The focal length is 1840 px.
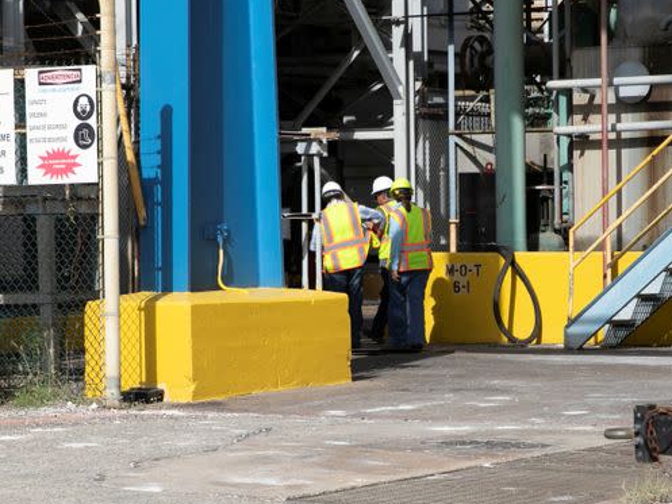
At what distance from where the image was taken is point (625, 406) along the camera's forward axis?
13695 mm

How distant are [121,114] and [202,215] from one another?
1479 mm

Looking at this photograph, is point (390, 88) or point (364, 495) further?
point (390, 88)

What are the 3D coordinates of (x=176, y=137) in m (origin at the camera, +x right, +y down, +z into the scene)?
(-1.30, -0.93, 14.91)

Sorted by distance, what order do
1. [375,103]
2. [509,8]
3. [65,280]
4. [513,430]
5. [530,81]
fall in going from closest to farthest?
[513,430], [65,280], [509,8], [530,81], [375,103]

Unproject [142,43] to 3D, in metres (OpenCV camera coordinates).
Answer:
(-1.59, -1.71, 15.06)

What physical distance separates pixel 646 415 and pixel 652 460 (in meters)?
0.19

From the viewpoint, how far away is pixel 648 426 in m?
7.41

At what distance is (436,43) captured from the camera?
108 feet

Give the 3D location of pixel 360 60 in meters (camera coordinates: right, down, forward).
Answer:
(0.48, -3.76, 36.00)

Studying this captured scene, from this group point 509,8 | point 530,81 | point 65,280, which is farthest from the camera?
point 530,81

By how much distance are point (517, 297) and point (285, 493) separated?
1117 centimetres

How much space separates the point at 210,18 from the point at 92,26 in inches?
581

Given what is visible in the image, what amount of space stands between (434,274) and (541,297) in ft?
4.43

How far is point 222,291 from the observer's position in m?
15.2

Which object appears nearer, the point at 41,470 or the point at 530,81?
the point at 41,470

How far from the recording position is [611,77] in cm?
2173

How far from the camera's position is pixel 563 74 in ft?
89.4

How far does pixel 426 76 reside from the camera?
103 ft

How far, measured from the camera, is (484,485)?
9748mm

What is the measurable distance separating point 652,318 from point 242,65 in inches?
251

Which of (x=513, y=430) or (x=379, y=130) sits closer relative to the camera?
(x=513, y=430)

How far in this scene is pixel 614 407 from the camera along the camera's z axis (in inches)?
538
